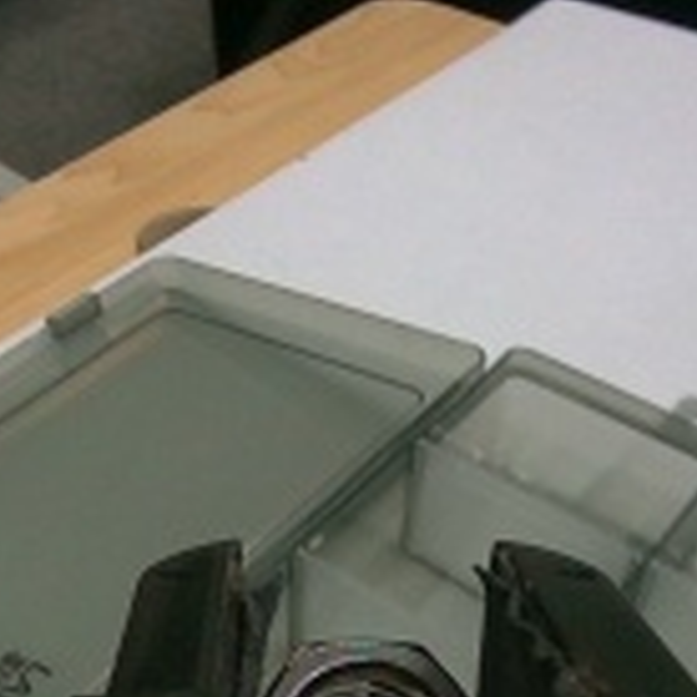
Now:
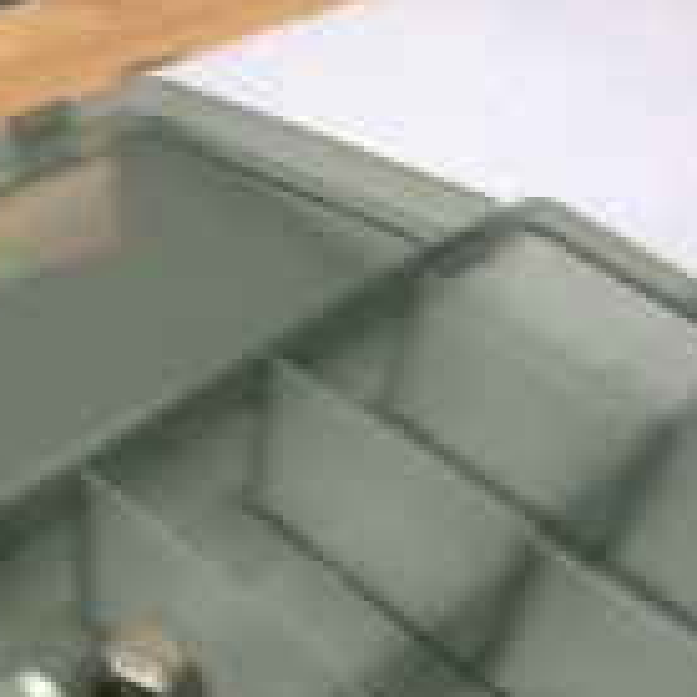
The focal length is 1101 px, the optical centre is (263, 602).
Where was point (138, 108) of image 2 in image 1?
[159, 284]
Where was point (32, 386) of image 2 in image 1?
[99, 574]
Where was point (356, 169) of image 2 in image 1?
[355, 326]
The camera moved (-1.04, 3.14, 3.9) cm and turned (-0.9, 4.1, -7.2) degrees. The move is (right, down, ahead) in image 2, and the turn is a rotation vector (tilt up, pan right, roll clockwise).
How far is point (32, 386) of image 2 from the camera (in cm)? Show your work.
Same point in image 1: (99, 574)
Lens distortion: small
With the camera's turn undone = (99, 574) rotated by (0.9, -4.1, 7.2) degrees = (24, 531)
Parallax in y = 531 - 386 = 145 px
Pixels from centre = 531 - 602 = -71 px
Depth = (focal length × move down - pixels from centre × move ahead) / parallax = (1101 × 3.14 - (-71) × 3.9) / 145 = (3457.14 - (-276.9)) / 145 = 3734.04 / 145 = 25.8 cm
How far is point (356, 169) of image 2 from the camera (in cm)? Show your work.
Same point in image 1: (355, 326)
Lens distortion: small
With the camera's turn undone = (355, 326) rotated by (0.9, -4.1, 7.2) degrees = (311, 318)
Parallax in y = 318 - 169 = 149 px
Pixels from centre = 318 - 602 = -284 px
Depth = (focal length × move down - pixels from centre × move ahead) / parallax = (1101 × 3.14 - (-284) × 3.9) / 149 = (3457.14 - (-1107.6)) / 149 = 4564.74 / 149 = 30.6 cm
